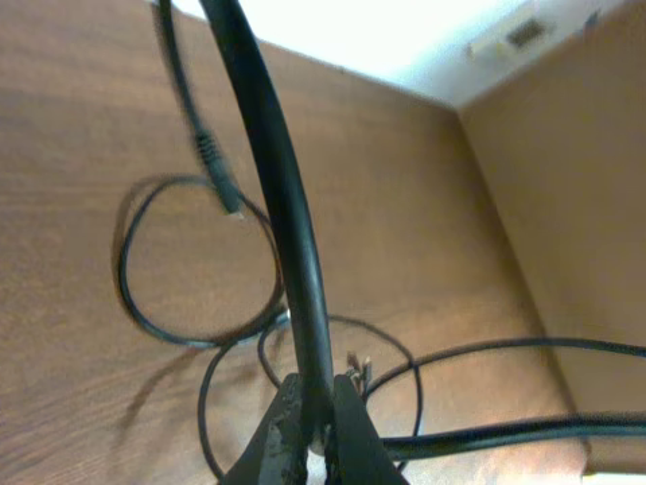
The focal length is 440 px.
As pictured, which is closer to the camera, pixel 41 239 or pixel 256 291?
pixel 41 239

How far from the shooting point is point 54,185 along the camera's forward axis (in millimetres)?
341

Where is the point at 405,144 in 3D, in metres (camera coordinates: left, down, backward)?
(-0.150, -0.177, -0.792)

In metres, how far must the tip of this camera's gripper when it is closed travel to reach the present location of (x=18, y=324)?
0.28

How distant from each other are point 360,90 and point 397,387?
1.582 ft

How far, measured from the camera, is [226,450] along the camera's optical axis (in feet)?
1.17

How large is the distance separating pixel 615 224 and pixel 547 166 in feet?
0.59

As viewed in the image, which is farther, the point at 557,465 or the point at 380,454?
the point at 557,465

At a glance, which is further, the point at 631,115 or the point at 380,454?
the point at 631,115

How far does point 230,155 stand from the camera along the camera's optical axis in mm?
482

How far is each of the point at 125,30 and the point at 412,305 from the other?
48.0cm

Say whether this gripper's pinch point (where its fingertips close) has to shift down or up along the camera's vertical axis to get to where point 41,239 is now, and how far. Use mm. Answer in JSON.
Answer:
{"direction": "up", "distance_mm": 36}

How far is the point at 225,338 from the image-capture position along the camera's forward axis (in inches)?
15.56

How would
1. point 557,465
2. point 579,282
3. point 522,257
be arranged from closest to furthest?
1. point 557,465
2. point 579,282
3. point 522,257

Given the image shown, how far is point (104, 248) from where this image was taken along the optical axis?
35.0cm

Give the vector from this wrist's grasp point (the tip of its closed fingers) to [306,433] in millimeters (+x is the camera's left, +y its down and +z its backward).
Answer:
(2, -3, 25)

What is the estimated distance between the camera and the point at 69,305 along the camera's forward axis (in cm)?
31.8

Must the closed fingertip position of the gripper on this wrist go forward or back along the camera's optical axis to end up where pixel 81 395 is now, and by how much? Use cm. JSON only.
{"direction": "forward", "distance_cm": 20.6}

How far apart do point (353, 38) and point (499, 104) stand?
48.8 cm

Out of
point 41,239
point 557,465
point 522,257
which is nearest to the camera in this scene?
point 41,239

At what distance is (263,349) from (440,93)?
743 mm

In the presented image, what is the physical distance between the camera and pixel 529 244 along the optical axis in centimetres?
96.8

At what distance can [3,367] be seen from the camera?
278 mm

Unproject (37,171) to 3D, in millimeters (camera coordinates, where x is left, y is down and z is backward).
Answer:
(220, -54, -335)

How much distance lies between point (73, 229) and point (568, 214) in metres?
0.92

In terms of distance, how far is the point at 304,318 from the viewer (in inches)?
3.06

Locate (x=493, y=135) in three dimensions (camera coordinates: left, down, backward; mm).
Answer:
(-395, -248, -1008)
